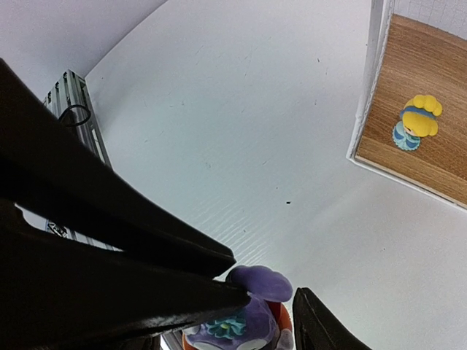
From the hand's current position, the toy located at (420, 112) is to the right.
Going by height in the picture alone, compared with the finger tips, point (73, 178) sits higher.
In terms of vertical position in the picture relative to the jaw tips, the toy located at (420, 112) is further up.
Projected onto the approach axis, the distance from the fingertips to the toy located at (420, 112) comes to 8 cm.
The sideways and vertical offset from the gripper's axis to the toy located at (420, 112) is 13 cm right and 7 cm up.
